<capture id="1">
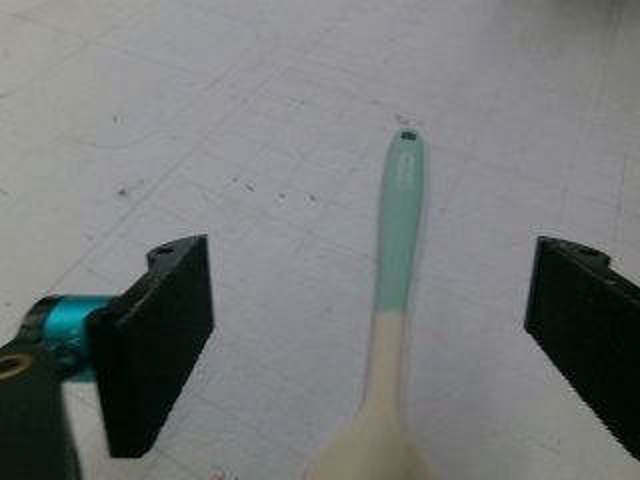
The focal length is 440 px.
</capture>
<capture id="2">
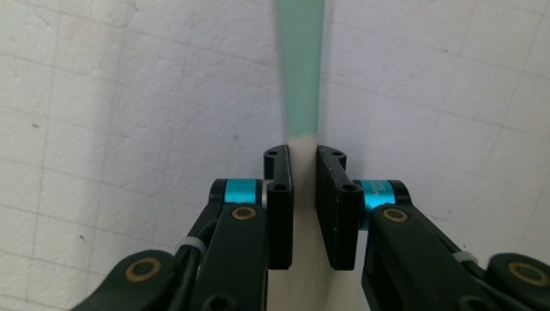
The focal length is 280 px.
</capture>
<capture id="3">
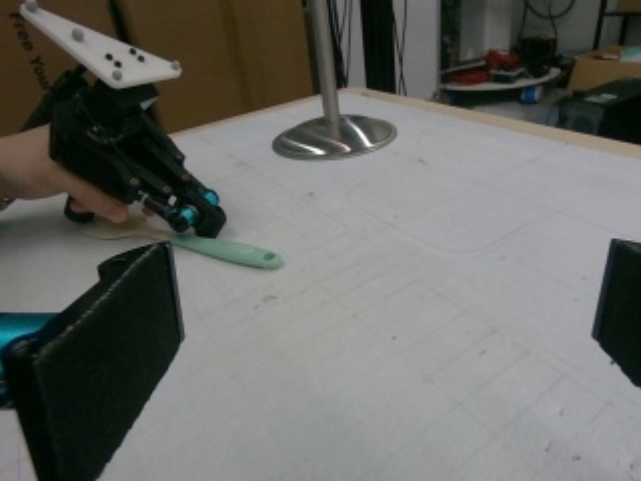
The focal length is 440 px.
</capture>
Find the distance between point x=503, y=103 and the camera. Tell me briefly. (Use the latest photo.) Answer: The scene depth at point x=503, y=103 is 285.0 cm.
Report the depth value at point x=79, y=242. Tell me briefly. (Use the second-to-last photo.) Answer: Looking through the camera, point x=79, y=242 is about 11.5 cm away.
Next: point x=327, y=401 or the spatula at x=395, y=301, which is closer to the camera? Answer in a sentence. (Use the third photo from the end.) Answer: Between the spatula at x=395, y=301 and point x=327, y=401, the nearer to the camera turns out to be point x=327, y=401.
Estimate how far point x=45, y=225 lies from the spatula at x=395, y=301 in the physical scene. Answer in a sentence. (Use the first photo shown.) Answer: Measured in 3D, the distance from the spatula at x=395, y=301 to point x=45, y=225 is 15.7 cm.
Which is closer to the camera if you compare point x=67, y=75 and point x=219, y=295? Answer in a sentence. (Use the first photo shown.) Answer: In the depth comparison of point x=67, y=75 and point x=219, y=295, the closer one is point x=219, y=295.
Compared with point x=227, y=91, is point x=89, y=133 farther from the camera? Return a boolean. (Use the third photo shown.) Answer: false
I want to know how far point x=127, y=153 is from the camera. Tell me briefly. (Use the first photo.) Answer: The image puts point x=127, y=153 at a depth of 22.3 cm.
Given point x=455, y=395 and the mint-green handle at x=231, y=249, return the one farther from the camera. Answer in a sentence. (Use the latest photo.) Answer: Measured from the camera, the farther of point x=455, y=395 and the mint-green handle at x=231, y=249 is the mint-green handle at x=231, y=249.
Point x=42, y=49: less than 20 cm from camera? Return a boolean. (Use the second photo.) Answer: true
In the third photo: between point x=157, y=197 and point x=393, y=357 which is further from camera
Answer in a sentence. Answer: When point x=157, y=197 and point x=393, y=357 are compared by camera distance, the farther is point x=157, y=197.
